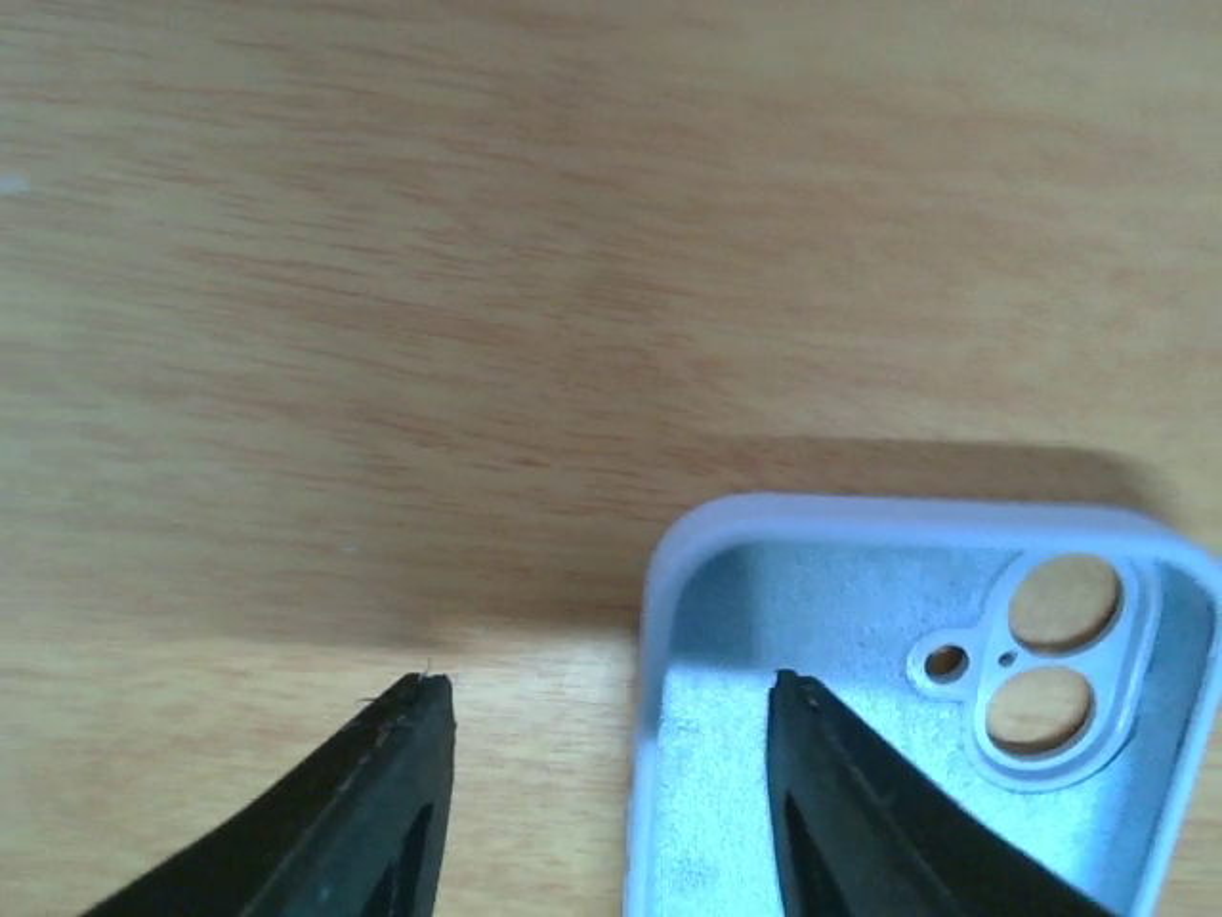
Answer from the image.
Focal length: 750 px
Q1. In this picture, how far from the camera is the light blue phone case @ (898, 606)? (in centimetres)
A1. 10.5cm

